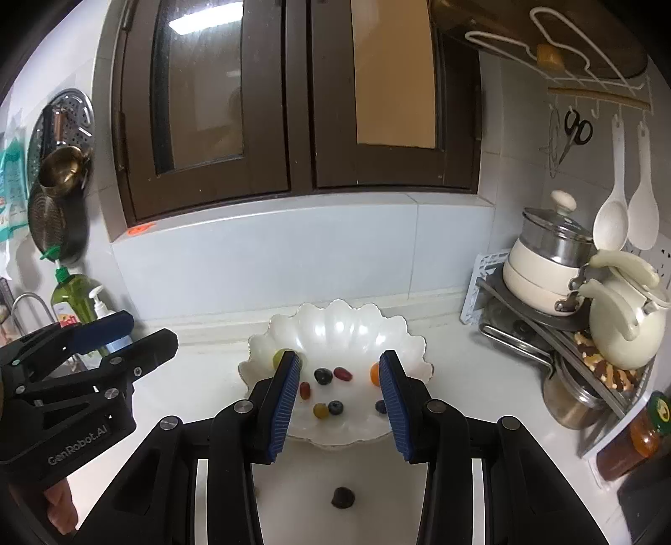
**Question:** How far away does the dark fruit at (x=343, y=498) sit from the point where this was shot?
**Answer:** Around 22.6cm.

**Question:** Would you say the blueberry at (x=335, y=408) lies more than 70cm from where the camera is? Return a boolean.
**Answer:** False

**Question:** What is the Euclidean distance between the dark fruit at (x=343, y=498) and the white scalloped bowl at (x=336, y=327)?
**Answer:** Around 30.1cm.

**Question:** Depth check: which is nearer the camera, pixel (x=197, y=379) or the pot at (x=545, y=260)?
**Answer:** The pot at (x=545, y=260).

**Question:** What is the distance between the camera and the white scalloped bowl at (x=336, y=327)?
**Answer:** Around 47.4cm.

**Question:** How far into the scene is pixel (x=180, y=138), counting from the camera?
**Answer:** Around 35.4cm.

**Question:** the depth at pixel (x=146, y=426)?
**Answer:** Around 29.7cm.

